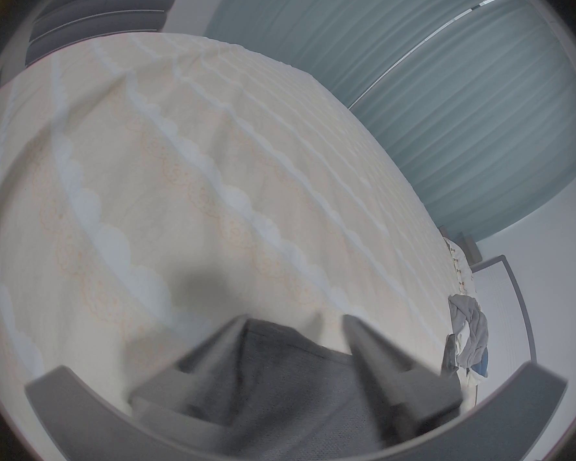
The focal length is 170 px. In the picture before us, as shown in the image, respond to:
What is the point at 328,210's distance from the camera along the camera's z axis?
174mm

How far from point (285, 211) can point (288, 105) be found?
0.24m

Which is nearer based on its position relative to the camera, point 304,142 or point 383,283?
point 383,283

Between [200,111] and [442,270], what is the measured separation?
2.627 feet

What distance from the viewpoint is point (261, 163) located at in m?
0.15

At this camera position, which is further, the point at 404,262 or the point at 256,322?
the point at 404,262

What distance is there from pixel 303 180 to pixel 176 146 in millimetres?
121

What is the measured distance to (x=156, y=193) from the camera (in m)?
0.08

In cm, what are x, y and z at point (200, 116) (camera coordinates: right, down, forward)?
(-8.3, -10.7, 13.0)

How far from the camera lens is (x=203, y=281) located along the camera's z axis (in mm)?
81

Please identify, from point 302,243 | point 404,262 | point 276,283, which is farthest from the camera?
point 404,262

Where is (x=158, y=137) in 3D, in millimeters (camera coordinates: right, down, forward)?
(-96, -69, 97)

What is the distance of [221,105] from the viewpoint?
0.508 feet

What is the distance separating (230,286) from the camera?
0.09 meters

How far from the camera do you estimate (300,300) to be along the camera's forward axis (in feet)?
0.36

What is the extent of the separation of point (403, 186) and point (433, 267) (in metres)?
0.36

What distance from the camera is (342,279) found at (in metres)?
0.14

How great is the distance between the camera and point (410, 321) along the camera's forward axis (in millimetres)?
181

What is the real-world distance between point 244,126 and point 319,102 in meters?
0.40

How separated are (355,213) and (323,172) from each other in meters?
0.07

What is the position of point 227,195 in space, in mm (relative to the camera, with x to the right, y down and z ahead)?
(-42, -24, 112)

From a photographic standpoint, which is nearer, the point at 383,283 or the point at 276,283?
the point at 276,283

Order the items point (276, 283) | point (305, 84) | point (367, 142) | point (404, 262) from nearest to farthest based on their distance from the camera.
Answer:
point (276, 283) → point (404, 262) → point (305, 84) → point (367, 142)
